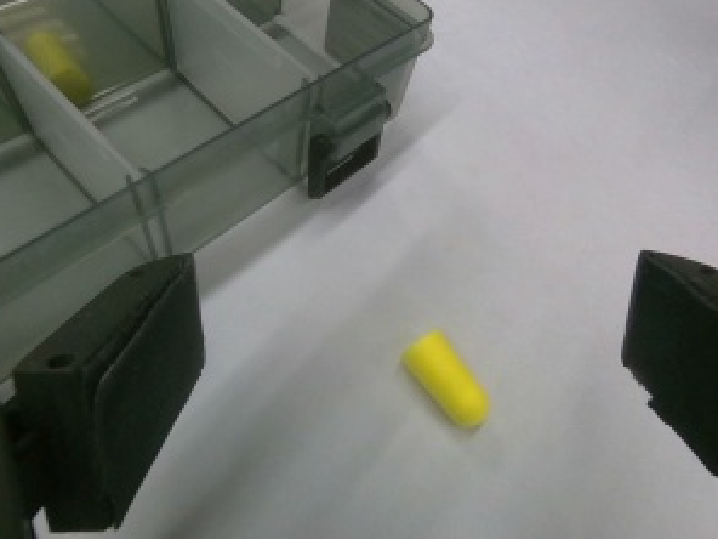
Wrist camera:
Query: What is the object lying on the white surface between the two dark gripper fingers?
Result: It is a yellow foam earplug.
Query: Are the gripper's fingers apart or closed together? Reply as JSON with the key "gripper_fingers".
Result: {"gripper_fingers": "apart"}
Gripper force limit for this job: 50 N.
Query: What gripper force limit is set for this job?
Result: The gripper force limit is 50 N.
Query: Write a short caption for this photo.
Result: A gripper hovers over a small yellow item on a white surface beside a clear plastic compartment box.
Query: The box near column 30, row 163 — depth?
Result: Estimated at 149 millimetres.
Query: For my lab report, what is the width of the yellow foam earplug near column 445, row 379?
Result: Maybe 12 millimetres.
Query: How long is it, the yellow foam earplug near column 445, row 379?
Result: Around 26 millimetres, longest side.
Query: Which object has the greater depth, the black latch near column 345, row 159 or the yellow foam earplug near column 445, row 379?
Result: The black latch is the more distant one.
